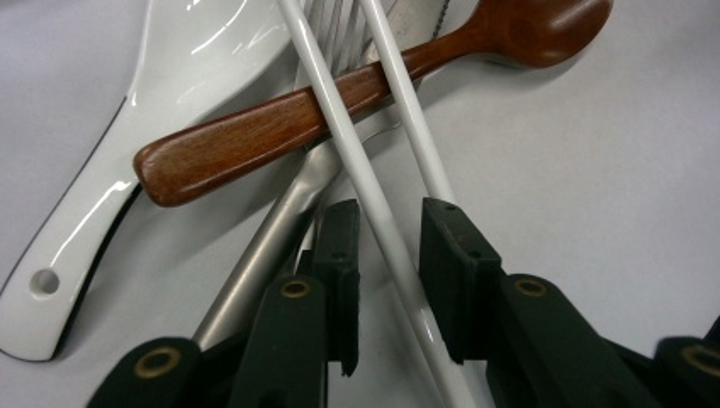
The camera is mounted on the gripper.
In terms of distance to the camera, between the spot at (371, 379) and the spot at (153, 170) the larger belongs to the spot at (371, 379).
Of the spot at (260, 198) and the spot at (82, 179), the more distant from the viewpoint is the spot at (260, 198).
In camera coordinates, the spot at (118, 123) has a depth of 10 centimetres.
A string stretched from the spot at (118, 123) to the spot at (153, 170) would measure 3 centimetres.
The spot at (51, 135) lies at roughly 10 centimetres from the camera.
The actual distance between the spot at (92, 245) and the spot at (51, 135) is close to 4 centimetres.
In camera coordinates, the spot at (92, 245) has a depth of 9 centimetres.
